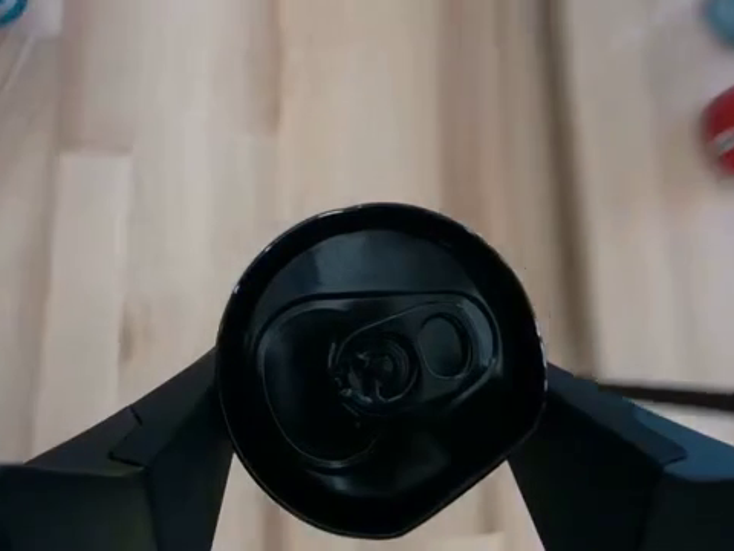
- Order the point at (306, 146) and the point at (560, 441) by distance to the camera: which is closest?
Options: the point at (306, 146) | the point at (560, 441)
- the point at (560, 441)
- I need the actual distance from the point at (309, 74) to the point at (54, 66), not the on-screen one.
Options: 161 mm | 88 mm
- 161 mm
- What is the distance between the camera and the point at (574, 311)?
Options: 187 mm | 357 mm
- 357 mm
